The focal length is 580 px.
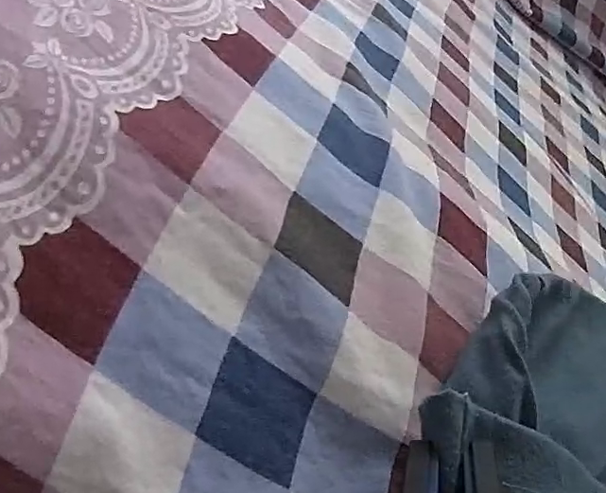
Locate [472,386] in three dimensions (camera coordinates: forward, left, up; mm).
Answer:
(142, -43, -36)

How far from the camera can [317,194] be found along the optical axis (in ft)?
0.537

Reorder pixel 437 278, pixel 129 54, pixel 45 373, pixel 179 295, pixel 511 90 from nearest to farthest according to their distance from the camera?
pixel 45 373 → pixel 179 295 → pixel 129 54 → pixel 437 278 → pixel 511 90

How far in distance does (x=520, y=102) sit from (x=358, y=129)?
23.2 cm

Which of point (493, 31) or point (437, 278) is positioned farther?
point (493, 31)

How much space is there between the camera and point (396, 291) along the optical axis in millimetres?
160

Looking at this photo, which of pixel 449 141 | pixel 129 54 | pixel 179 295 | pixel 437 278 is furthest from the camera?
pixel 449 141

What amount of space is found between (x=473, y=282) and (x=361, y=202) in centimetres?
4.6

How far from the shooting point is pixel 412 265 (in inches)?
6.71

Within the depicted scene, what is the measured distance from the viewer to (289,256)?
14.6cm

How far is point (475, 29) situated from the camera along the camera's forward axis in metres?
0.401

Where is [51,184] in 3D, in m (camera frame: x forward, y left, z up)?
(0.117, 0.055, 0.014)

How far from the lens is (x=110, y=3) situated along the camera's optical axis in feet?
0.492

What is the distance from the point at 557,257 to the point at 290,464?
201mm

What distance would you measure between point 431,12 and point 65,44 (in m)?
0.289

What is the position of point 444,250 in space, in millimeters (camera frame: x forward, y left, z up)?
(183, -45, -1)

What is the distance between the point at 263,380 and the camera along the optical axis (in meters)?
0.127

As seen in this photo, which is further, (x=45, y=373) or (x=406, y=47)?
(x=406, y=47)

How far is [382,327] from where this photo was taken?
151 mm

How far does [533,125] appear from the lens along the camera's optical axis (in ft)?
1.201

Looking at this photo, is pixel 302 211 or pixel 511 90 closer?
pixel 302 211

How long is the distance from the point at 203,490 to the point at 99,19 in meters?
0.120

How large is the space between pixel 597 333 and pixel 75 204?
0.666ft
